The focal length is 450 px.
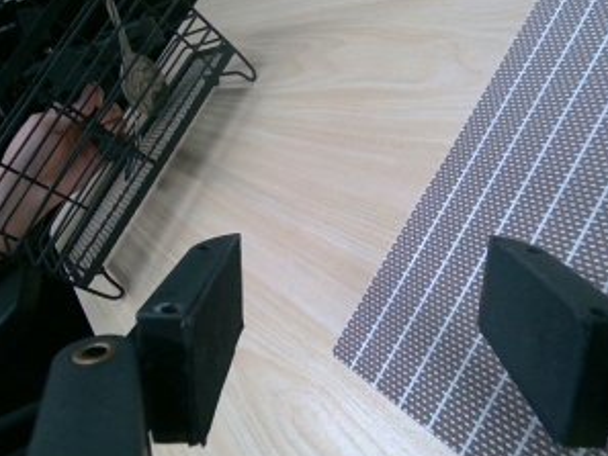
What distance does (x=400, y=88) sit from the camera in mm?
225

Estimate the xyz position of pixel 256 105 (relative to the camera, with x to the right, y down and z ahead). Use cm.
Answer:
(-3.4, -8.9, 32.7)

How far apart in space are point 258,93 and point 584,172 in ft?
0.801

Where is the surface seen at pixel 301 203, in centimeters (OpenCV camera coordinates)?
(-0.1, -1.3, 23.6)

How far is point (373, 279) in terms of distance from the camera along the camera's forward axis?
0.180m

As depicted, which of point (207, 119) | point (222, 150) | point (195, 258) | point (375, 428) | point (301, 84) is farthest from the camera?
point (207, 119)

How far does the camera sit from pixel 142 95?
1.131ft

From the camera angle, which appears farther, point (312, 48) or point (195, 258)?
point (312, 48)

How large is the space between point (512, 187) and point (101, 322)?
0.299 meters

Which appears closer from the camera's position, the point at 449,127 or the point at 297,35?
the point at 449,127

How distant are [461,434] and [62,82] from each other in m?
0.425

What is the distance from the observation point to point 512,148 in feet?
0.541

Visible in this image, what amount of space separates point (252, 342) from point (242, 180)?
4.57 inches

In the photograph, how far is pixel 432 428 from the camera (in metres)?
0.138

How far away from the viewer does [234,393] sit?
0.672 feet

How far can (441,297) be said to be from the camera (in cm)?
15.7

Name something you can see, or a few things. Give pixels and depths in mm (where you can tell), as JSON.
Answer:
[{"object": "spoon", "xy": [138, 76]}, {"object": "basket", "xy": [70, 140]}, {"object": "placemat", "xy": [602, 170], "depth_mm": 138}]

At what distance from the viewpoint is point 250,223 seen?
0.260 meters
